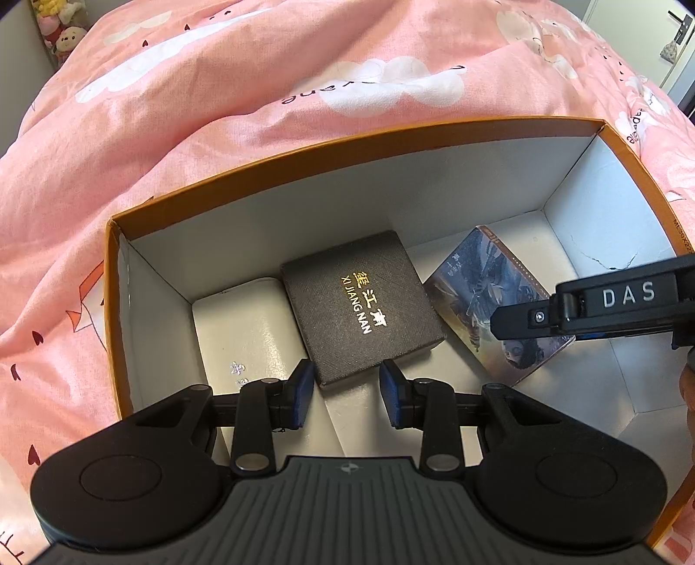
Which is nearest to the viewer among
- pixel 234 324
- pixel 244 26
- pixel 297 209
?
pixel 297 209

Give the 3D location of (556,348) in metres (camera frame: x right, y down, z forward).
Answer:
(0.104, 0.029, 0.137)

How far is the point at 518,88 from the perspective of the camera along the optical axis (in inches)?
9.25

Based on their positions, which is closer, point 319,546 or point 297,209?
point 319,546

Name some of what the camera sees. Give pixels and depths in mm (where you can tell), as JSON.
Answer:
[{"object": "door handle", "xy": [683, 27]}, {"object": "pink bedspread", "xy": [208, 130], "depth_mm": 222}]

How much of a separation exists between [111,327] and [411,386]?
10.6cm

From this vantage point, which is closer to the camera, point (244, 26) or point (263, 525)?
point (263, 525)

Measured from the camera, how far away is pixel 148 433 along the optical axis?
0.201ft

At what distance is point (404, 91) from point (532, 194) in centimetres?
13.0

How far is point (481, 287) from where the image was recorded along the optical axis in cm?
16.7

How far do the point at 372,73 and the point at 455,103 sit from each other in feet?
0.28

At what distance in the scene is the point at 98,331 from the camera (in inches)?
6.74

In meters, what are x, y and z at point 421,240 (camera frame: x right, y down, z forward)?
(0.051, -0.035, 0.222)

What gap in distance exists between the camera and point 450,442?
0.217 feet

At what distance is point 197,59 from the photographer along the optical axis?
19.2cm

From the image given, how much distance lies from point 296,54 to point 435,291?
236 mm

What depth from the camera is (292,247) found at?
17.2 centimetres

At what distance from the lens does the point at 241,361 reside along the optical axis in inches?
6.56
